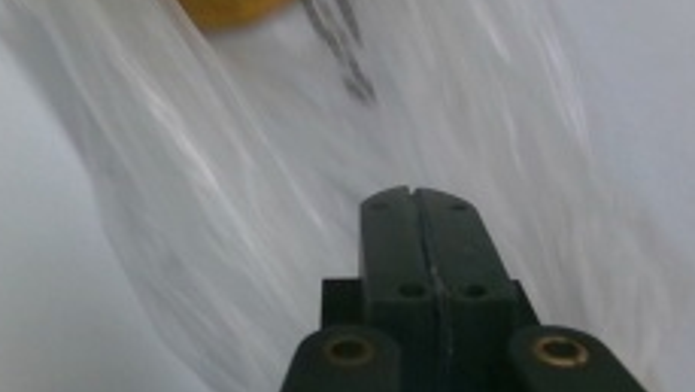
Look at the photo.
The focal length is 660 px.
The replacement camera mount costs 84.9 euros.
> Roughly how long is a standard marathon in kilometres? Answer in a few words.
About 42 kilometres
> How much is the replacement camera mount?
84.9 euros
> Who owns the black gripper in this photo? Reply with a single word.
Unknown
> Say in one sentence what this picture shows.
A closed black gripper points toward crinkled, translucent whitish material on a pale surface, with part of a yellow-brown object at the top edge.
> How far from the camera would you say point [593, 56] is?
17.5 centimetres
